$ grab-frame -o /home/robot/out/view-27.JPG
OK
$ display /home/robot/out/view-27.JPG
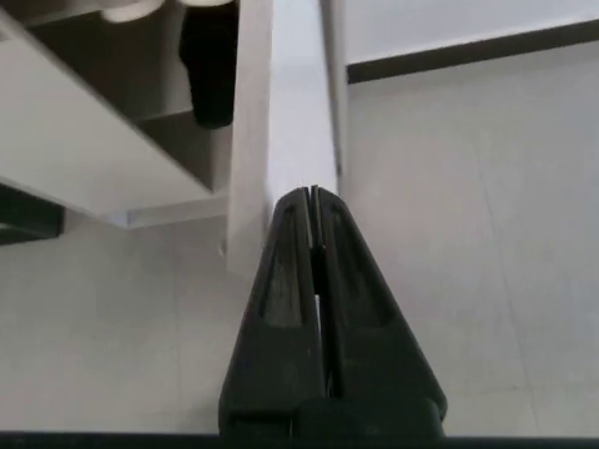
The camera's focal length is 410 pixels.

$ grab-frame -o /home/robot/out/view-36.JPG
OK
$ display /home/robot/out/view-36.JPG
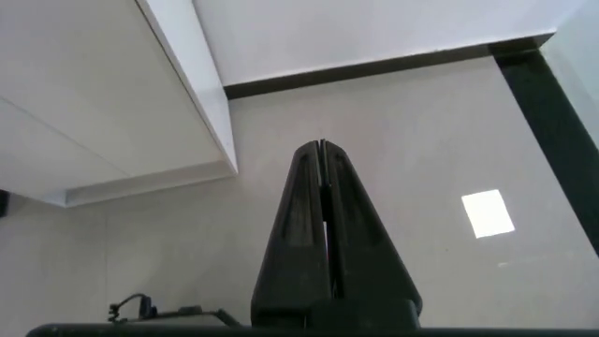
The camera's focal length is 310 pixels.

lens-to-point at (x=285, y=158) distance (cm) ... 100.2
